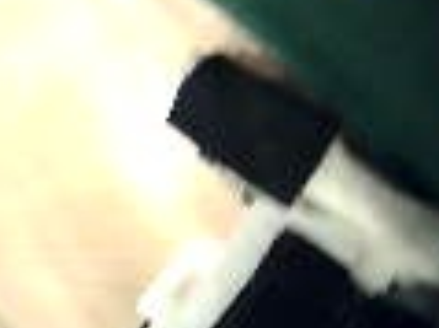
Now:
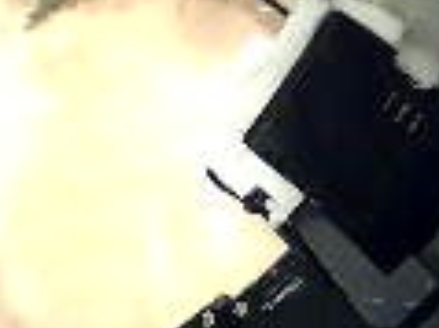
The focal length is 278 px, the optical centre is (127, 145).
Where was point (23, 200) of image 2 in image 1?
out of view
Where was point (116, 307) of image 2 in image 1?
[67, 325]
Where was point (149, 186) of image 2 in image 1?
[27, 151]
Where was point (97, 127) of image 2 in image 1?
out of view
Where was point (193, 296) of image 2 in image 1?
out of view
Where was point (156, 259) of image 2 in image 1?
[87, 276]
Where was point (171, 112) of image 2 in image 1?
out of view
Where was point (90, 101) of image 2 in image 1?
out of view
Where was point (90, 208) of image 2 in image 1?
out of view
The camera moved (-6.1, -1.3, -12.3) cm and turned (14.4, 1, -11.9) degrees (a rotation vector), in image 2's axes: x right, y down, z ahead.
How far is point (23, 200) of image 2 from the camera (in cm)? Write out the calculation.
In image 1: out of view, so can't triangulate
Estimated depth ≈ 31.8 cm
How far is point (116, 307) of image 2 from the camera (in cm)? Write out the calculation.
In image 1: (67, 325)
Lens distortion: too large to triangulate
Estimated depth ≈ 25.5 cm
